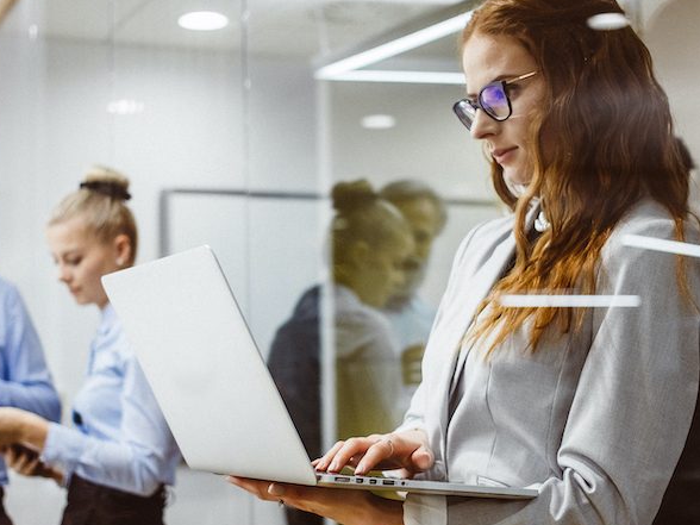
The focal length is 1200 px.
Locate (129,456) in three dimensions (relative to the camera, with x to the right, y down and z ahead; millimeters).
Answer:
(-446, 392, 2408)

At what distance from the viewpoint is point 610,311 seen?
3.71 feet

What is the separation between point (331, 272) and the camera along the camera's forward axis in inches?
97.5

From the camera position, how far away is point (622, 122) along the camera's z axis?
1297mm

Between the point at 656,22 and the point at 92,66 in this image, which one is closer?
the point at 656,22

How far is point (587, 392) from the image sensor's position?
3.66ft

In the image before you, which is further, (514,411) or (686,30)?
(686,30)

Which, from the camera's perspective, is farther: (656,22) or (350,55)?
(350,55)

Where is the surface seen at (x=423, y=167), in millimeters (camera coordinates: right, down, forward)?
(136, -176, 2224)

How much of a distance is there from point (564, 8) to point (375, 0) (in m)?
1.06

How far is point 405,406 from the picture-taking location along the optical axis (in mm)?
2250

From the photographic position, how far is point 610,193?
1.25m

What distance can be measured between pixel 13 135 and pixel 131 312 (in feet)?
8.38

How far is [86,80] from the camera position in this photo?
11.3 ft

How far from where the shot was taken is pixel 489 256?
1.33m

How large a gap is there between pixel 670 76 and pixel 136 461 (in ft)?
4.56

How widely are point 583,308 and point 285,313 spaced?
146cm

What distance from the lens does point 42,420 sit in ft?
8.46

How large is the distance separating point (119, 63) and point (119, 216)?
25.5 inches

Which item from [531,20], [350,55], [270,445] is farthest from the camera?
[350,55]

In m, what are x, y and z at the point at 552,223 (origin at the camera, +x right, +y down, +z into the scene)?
(0.21, -0.04, 1.24)

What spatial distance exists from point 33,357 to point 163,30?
93 centimetres

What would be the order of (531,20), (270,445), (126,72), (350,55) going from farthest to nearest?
(126,72) → (350,55) → (531,20) → (270,445)
